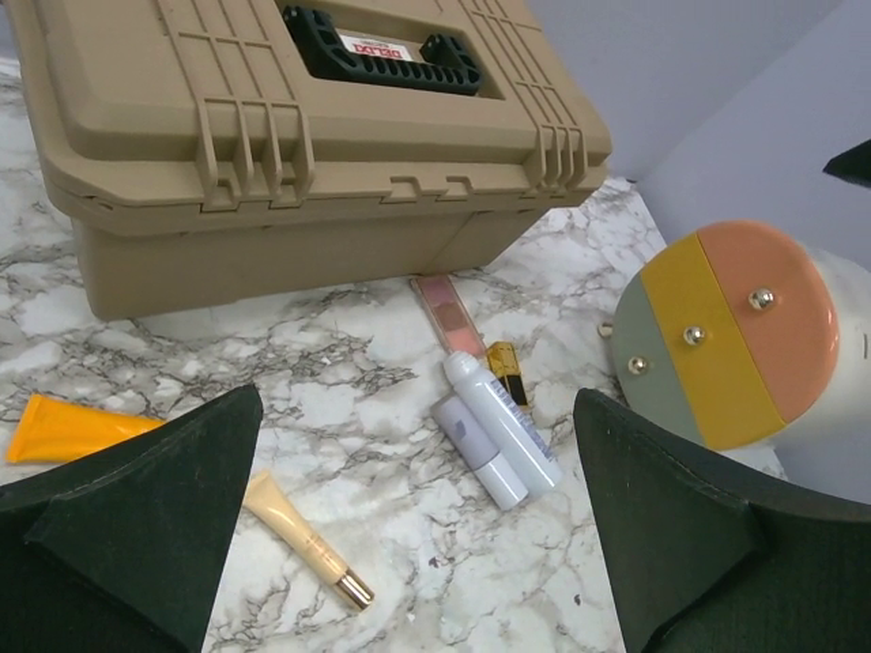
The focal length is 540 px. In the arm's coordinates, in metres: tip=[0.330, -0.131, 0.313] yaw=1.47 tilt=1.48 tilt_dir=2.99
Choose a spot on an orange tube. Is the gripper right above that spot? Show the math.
Orange tube: at (59, 431)
Spot straight below the gripper: (222, 574)
Error right in the picture: about -0.122 m
Error up in the picture: about 0.075 m
Picture right, in the arm's axes = (cos(yaw), sin(yaw)) = (cos(1.47), sin(1.47)) = (0.101, 0.995)
Picture up, in the arm's axes = (-sin(yaw), cos(yaw)) = (-0.995, 0.101)
Move = error right * picture right + error up * picture up = -0.122 * (0.101, 0.995) + 0.075 * (-0.995, 0.101) = (-0.087, -0.114) m
Goal = tip + move = (0.330, -0.131) + (-0.087, -0.114) = (0.243, -0.245) m
Distance to move = sqrt((-0.087)^2 + (-0.114)^2) = 0.143 m
Lined up (within 0.02 m)? 0.143 >= 0.02, so no
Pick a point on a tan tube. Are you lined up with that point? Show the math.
Tan tube: at (267, 502)
Spot straight below the gripper: (222, 574)
Error right in the picture: about 0.020 m
Error up in the picture: about 0.049 m
Picture right, in the arm's axes = (cos(yaw), sin(yaw)) = (cos(1.47), sin(1.47)) = (0.101, 0.995)
Picture up, in the arm's axes = (-sin(yaw), cos(yaw)) = (-0.995, 0.101)
Move = error right * picture right + error up * picture up = 0.020 * (0.101, 0.995) + 0.049 * (-0.995, 0.101) = (-0.047, 0.025) m
Goal = tip + move = (0.330, -0.131) + (-0.047, 0.025) = (0.283, -0.106) m
Distance to move = sqrt((-0.047)^2 + 0.025^2) = 0.053 m
Lined up (within 0.02 m)? 0.053 >= 0.02, so no
